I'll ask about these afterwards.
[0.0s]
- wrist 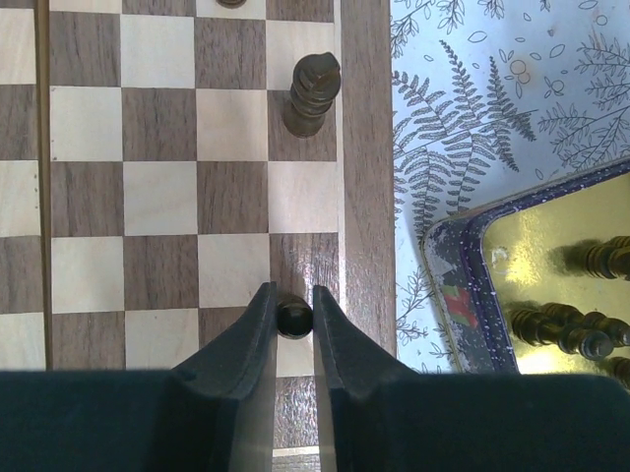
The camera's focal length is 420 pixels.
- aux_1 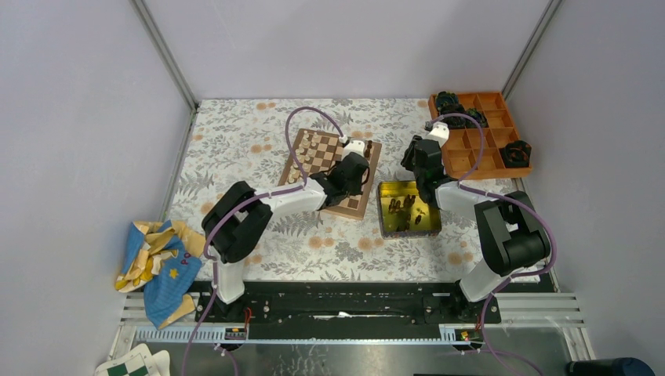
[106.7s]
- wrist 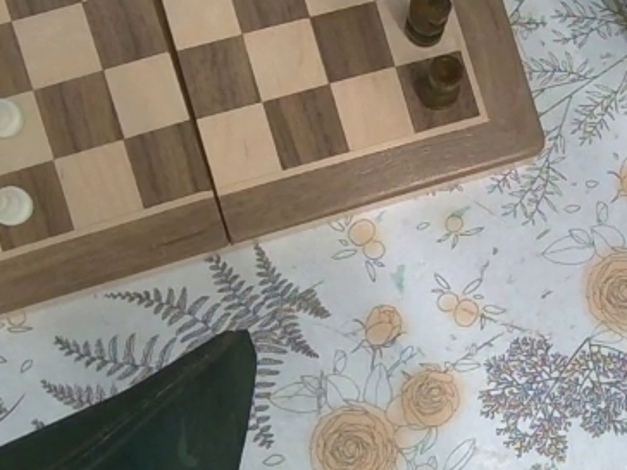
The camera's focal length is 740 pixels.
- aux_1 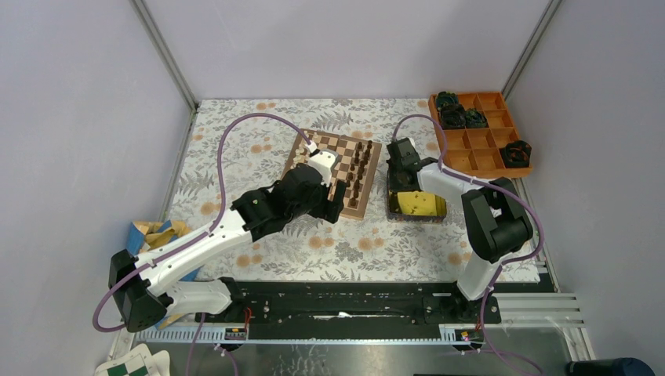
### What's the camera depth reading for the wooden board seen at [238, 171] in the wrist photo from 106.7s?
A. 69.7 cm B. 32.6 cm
B

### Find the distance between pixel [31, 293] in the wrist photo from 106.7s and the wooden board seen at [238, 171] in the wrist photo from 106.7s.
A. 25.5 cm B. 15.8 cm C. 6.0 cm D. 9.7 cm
D

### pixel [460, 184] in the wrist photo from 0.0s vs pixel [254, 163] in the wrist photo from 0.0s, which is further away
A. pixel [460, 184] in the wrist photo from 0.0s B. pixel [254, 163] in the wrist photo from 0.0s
A

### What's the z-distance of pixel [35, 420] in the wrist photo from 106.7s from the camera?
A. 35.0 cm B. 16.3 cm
A

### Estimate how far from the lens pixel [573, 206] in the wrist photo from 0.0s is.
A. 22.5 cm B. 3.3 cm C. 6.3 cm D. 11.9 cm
A

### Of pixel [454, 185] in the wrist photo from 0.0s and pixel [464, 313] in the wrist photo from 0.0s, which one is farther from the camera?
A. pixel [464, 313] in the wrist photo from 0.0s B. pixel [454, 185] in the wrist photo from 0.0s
B

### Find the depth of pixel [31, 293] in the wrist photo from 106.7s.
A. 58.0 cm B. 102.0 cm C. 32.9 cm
C

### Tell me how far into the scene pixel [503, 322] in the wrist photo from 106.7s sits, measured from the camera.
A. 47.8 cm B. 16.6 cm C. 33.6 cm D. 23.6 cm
C

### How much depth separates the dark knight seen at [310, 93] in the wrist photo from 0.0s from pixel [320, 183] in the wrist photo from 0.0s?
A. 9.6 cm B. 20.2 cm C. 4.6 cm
C

